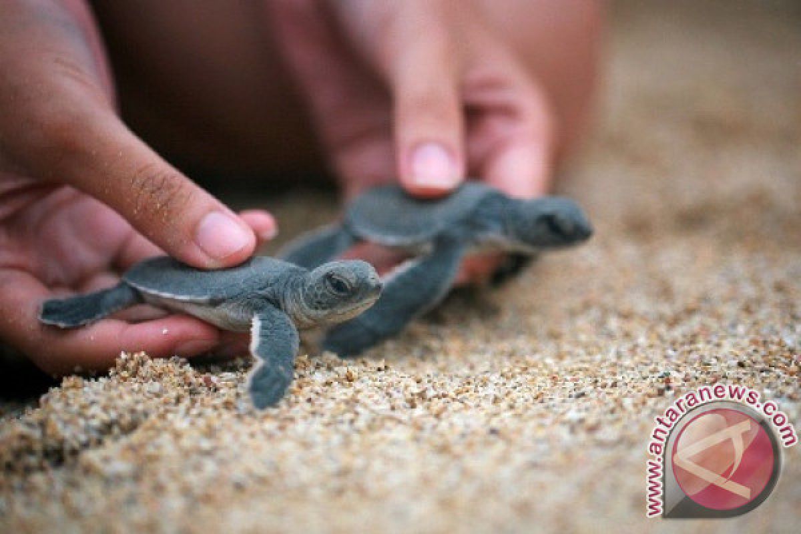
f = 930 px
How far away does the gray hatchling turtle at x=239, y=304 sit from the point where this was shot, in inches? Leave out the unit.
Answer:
8.3
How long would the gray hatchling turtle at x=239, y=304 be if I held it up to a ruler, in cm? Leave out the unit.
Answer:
7.3
